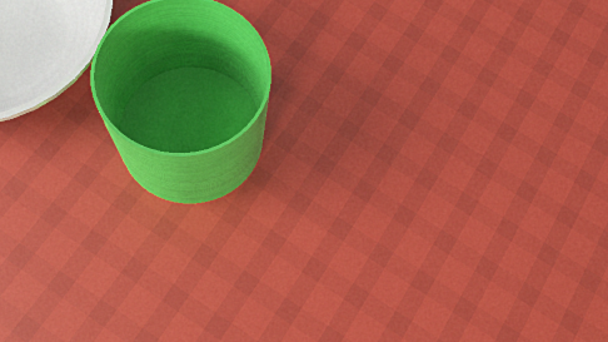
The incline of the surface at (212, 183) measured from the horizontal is 89 degrees.
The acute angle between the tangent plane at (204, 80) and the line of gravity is 90 degrees.
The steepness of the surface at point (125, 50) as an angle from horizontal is 90 degrees.
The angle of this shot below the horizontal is 71 degrees.
